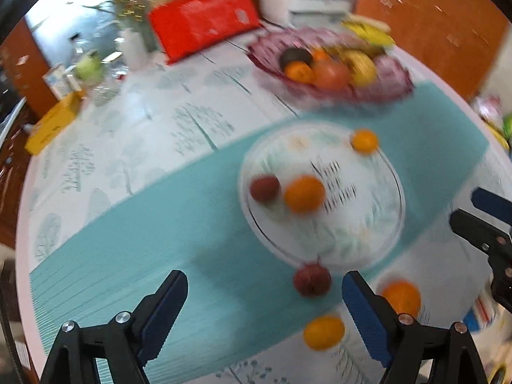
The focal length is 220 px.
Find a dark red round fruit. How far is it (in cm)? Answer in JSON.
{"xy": [312, 280], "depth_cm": 17.4}
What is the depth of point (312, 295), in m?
0.181
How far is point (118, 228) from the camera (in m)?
0.231
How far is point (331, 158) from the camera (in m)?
0.258
